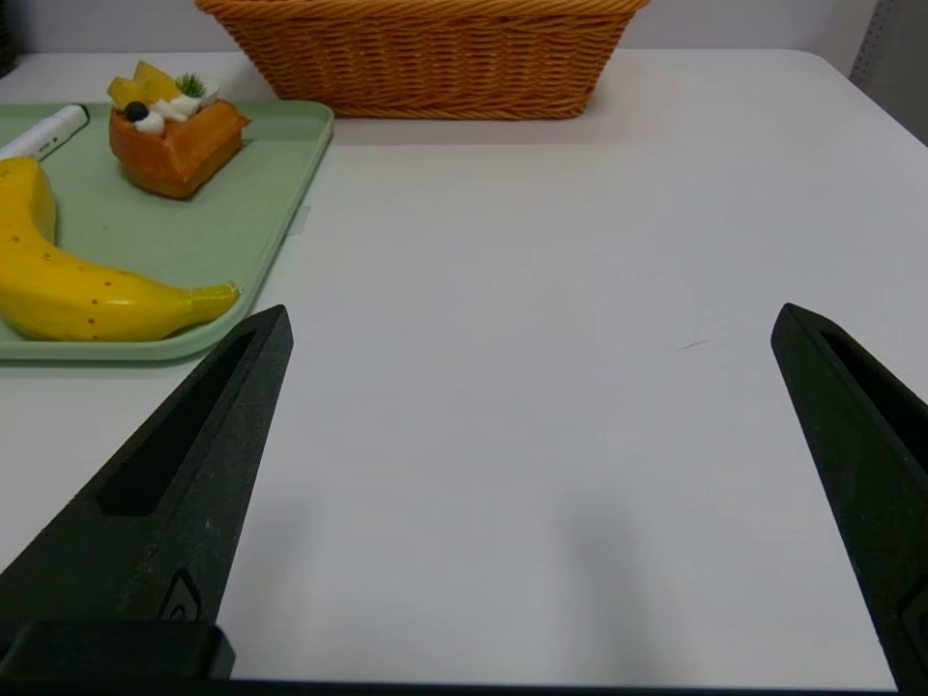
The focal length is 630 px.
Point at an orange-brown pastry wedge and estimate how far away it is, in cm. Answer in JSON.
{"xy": [172, 160], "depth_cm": 35.0}
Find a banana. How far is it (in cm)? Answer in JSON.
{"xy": [65, 298], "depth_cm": 25.0}
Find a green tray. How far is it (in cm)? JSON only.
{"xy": [202, 240], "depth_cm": 33.7}
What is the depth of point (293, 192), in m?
0.362
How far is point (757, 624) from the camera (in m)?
0.182
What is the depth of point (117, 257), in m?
0.326
